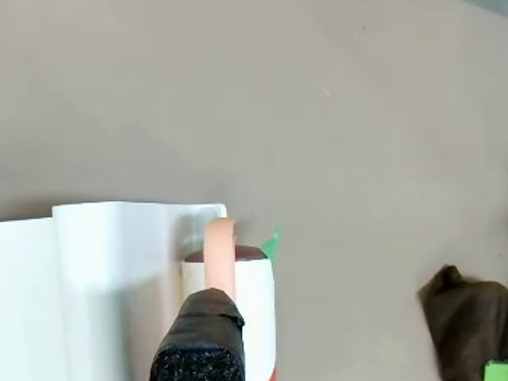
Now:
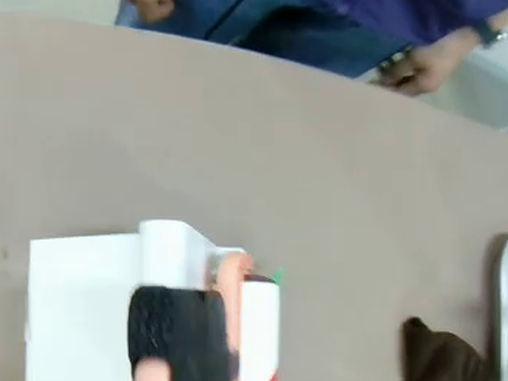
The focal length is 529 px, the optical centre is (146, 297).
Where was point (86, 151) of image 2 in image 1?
[23, 86]
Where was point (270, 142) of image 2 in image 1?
[266, 50]
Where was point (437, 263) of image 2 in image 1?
[480, 191]
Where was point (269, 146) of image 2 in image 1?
[265, 55]
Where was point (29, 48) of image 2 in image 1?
out of view
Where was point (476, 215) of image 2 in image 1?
out of view
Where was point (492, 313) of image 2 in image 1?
out of view
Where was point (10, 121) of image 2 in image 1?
out of view
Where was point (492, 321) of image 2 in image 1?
out of view
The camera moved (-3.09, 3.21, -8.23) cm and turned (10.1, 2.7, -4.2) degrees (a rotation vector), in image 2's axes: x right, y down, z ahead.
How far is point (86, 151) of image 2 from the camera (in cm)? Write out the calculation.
Match in image 1: (23, 86)
Lens distortion: too large to triangulate
Depth ≈ 36.3 cm
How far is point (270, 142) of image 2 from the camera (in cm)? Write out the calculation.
Match in image 1: (266, 50)
Lens distortion: too large to triangulate
Depth ≈ 40.7 cm
